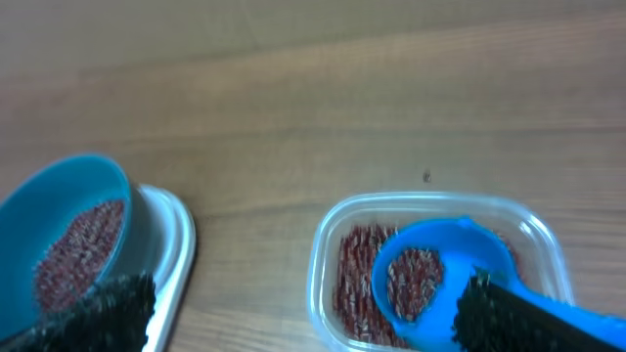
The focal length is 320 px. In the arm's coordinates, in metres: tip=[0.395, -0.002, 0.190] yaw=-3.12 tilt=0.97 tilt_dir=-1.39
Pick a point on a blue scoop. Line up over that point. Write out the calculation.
Blue scoop: at (470, 248)
Spot straight below the gripper: (360, 329)
Error right in the picture ≈ 0.084 m
Error up in the picture ≈ 0.052 m
Picture right, in the arm's axes = (cos(yaw), sin(yaw)) = (cos(-3.12), sin(-3.12)) = (-1.000, -0.022)
Picture up, in the arm's axes = (-sin(yaw), cos(yaw)) = (0.022, -1.000)
Move = error right × picture right + error up × picture up = 0.084 × (-1.000, -0.022) + 0.052 × (0.022, -1.000) = (-0.083, -0.054) m
Target = tip + move = (0.395, -0.002) + (-0.083, -0.054) = (0.312, -0.056) m
Length of the move = √((-0.083)² + (-0.054)²) = 0.099 m
Lined up before the move (within 0.02 m)? 0.099 ≥ 0.02, so no
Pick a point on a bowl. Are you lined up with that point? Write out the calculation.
Bowl: at (398, 208)
Spot straight below the gripper: (360, 329)
Error right in the picture ≈ 0.037 m
Error up in the picture ≈ 0.083 m
Picture right, in the arm's axes = (cos(yaw), sin(yaw)) = (cos(-3.12), sin(-3.12)) = (-1.000, -0.022)
Picture up, in the arm's axes = (-sin(yaw), cos(yaw)) = (0.022, -1.000)
Move = error right × picture right + error up × picture up = 0.037 × (-1.000, -0.022) + 0.083 × (0.022, -1.000) = (-0.035, -0.084) m
Target = tip + move = (0.395, -0.002) + (-0.035, -0.084) = (0.360, -0.086) m
Length of the move = √((-0.035)² + (-0.084)²) = 0.091 m
Lined up (within 0.02 m)? 0.091 ≥ 0.02, so no
